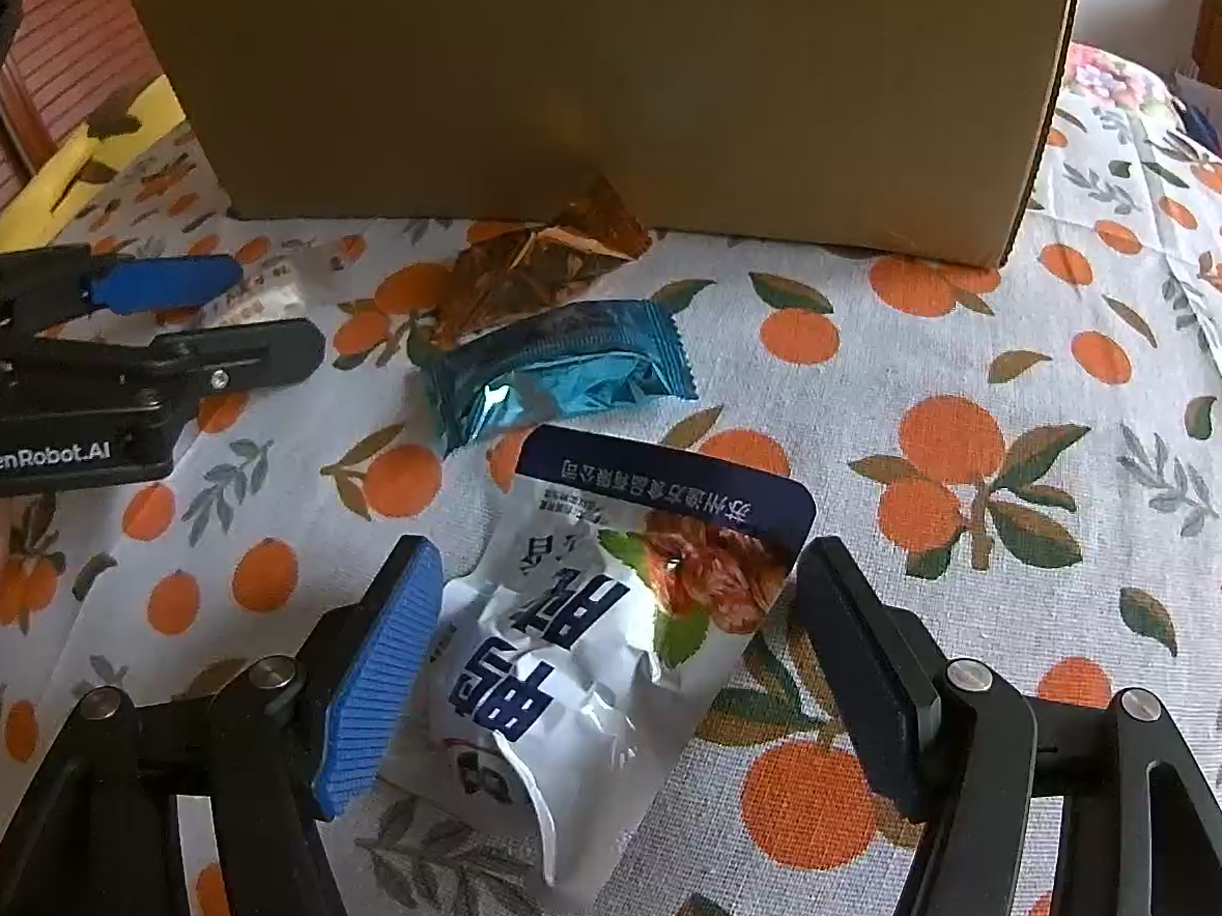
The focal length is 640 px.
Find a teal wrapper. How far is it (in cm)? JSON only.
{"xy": [563, 378], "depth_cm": 14.8}
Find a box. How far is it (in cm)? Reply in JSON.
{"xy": [635, 47], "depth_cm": 14.7}
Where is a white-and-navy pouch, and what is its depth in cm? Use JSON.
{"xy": [625, 627], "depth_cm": 10.2}
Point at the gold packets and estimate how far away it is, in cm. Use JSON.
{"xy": [532, 264], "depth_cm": 16.7}
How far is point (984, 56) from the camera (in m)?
0.12
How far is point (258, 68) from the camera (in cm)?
17.5
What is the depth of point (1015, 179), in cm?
14.3
